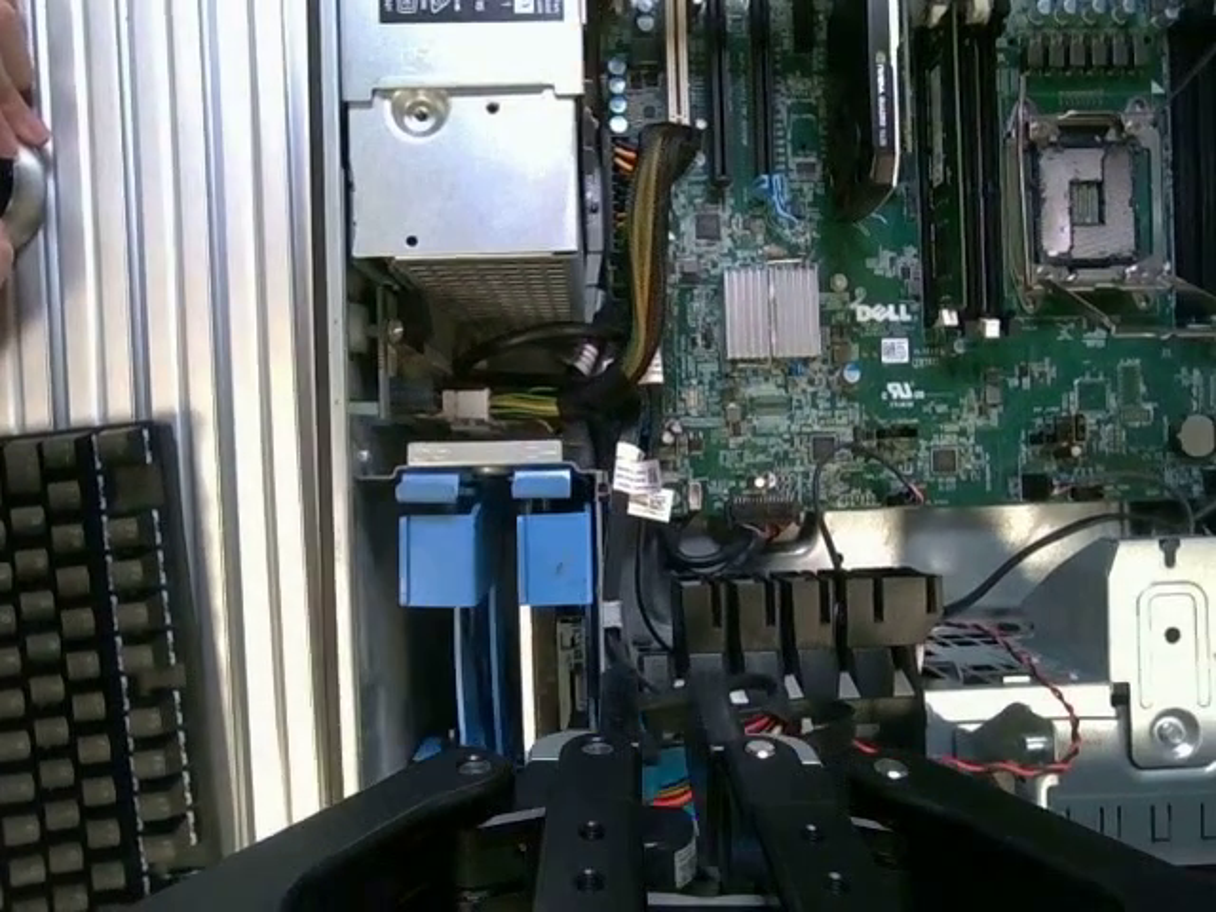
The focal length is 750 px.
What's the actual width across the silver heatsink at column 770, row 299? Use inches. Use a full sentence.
From the image, the width of the silver heatsink at column 770, row 299 is estimated at 1.6 inches.
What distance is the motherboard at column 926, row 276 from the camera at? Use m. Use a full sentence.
The distance between the lens and the motherboard at column 926, row 276 is 0.355 metres.
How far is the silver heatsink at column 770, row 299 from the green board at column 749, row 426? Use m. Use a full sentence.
The 3D distance between the silver heatsink at column 770, row 299 and the green board at column 749, row 426 comes to 0.060 metres.
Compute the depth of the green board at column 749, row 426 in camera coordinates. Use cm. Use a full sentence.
From the lens, the green board at column 749, row 426 is about 35.7 centimetres away.
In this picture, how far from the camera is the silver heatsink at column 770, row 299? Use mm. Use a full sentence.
The silver heatsink at column 770, row 299 lies at roughly 346 millimetres from the camera.
